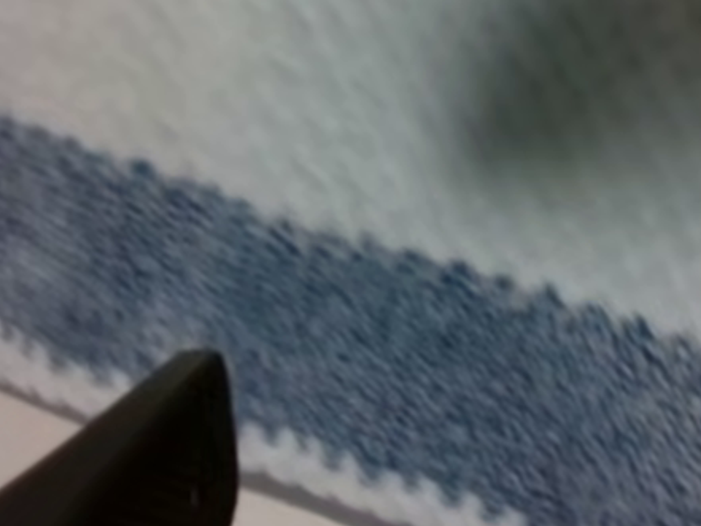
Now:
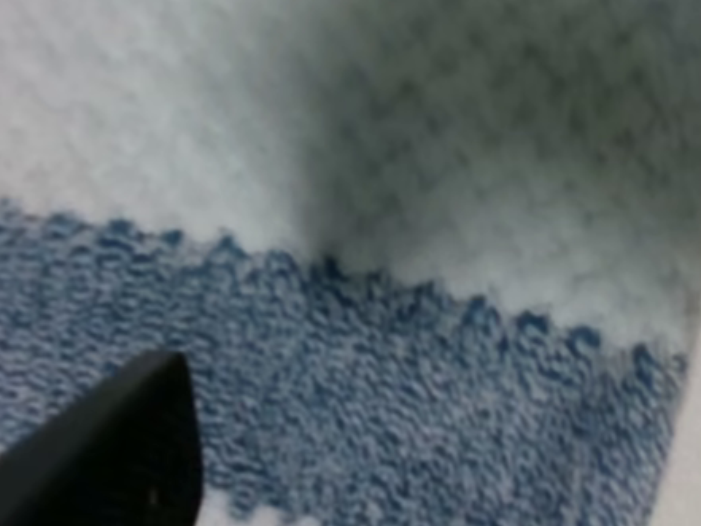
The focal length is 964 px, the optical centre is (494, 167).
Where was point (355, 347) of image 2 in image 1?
[656, 402]
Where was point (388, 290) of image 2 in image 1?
[693, 354]
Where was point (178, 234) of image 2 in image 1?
[508, 281]
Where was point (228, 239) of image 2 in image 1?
[550, 290]
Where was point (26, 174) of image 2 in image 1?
[390, 217]
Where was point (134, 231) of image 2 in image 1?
[472, 273]
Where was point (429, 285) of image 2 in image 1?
out of view
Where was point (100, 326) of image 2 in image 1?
[433, 352]
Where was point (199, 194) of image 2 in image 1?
[534, 251]
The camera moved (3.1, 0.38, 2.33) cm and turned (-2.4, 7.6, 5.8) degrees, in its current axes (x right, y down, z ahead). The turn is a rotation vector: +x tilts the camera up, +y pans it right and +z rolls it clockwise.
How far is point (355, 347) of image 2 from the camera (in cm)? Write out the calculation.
In image 1: (656, 402)
Lens distortion: small
With the camera's turn undone = (656, 402) rotated by (2.4, -7.6, -5.8) degrees = (546, 346)
Parallax in x = 546 - 355 = 191 px
Pixels from centre = 546 - 494 = 52 px
Depth = (focal length * move right - pixels from centre * move ahead) / parallax = (964 * 3.1 - 52 * 2.33) / 191 = (2988.4 - 121.16) / 191 = 2867.24 / 191 = 15.0 cm
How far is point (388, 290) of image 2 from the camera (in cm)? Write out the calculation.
In image 1: (693, 354)
Lens distortion: small
With the camera's turn undone = (693, 354) rotated by (2.4, -7.6, -5.8) degrees = (577, 295)
Parallax in x = 577 - 388 = 189 px
Pixels from centre = 577 - 494 = 83 px
Depth = (focal length * move right - pixels from centre * move ahead) / parallax = (964 * 3.1 - 83 * 2.33) / 189 = (2988.4 - 193.39) / 189 = 2795.01 / 189 = 14.8 cm
